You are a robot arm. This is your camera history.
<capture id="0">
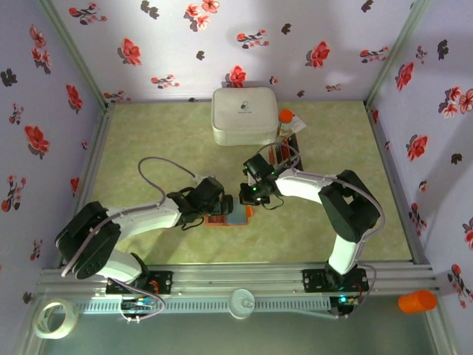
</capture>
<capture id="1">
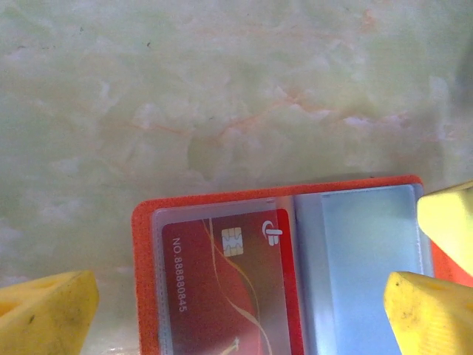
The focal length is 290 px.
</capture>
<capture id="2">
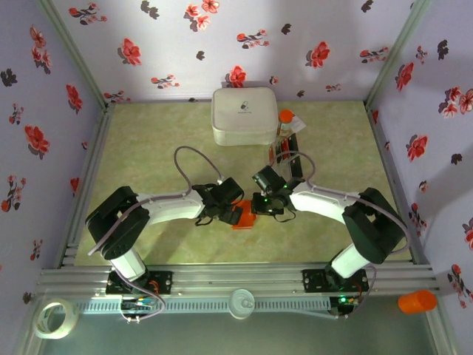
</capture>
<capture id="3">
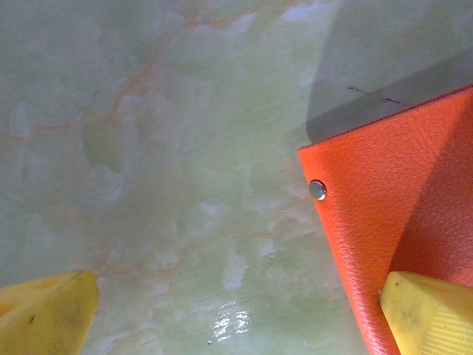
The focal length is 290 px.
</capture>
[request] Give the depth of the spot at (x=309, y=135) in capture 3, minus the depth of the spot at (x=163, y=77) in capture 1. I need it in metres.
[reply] -0.032
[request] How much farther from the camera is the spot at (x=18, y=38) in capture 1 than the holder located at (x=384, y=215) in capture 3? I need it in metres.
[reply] 0.033
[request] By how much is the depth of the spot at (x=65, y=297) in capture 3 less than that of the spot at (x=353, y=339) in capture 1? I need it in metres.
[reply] 0.053
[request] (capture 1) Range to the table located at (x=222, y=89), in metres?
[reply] 0.138
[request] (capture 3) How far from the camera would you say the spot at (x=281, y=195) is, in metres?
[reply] 0.102
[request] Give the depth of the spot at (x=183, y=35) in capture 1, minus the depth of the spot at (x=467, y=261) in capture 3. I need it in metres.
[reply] 0.050
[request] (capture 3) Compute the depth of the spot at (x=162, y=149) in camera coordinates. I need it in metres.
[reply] 0.102
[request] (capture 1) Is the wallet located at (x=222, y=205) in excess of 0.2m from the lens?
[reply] No
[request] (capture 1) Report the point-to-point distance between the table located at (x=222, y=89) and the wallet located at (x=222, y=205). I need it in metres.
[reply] 0.056
